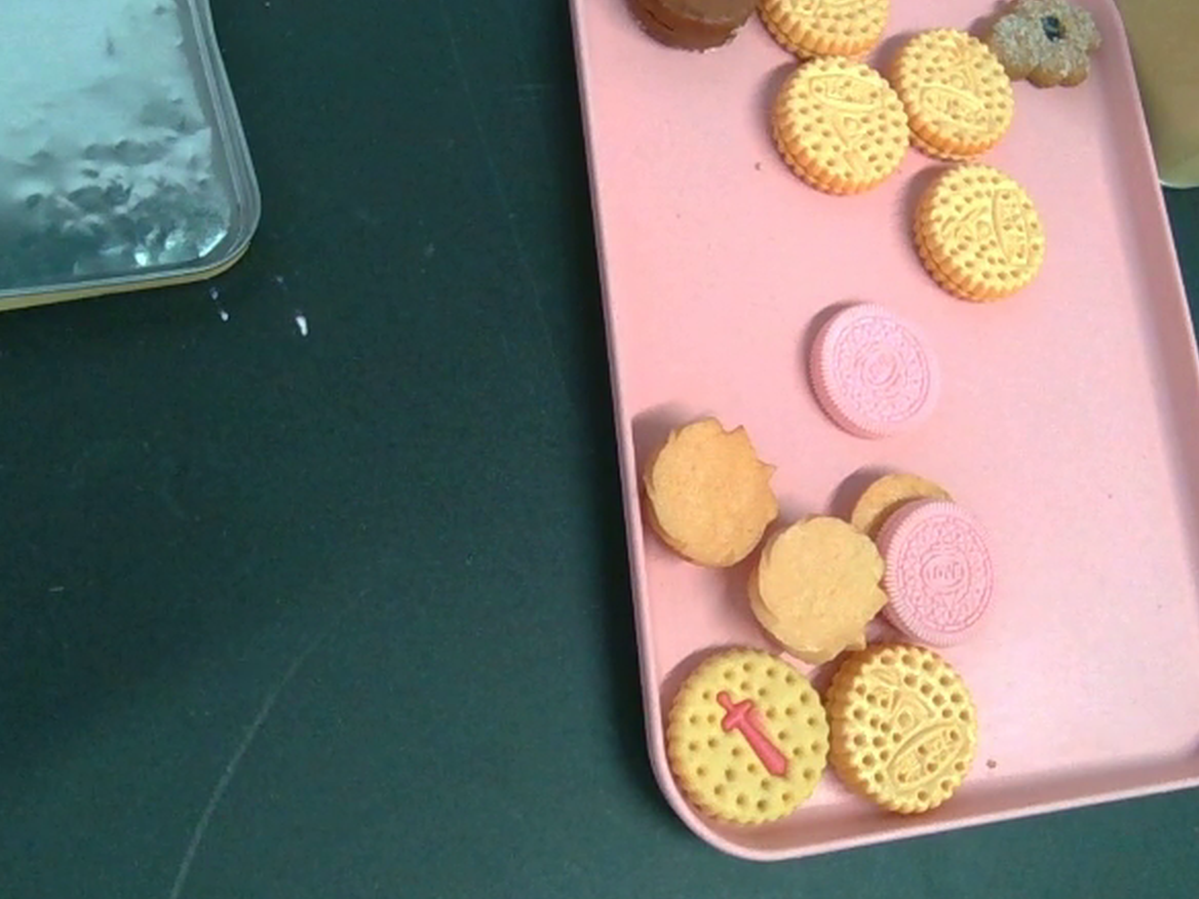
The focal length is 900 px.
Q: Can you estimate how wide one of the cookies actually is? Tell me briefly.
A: Best guess: 4.6 centimeters.
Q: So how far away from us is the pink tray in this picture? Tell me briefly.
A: Its depth is about 30.4 centimeters.
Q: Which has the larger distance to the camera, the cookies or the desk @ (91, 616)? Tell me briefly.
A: Looks like the cookies.
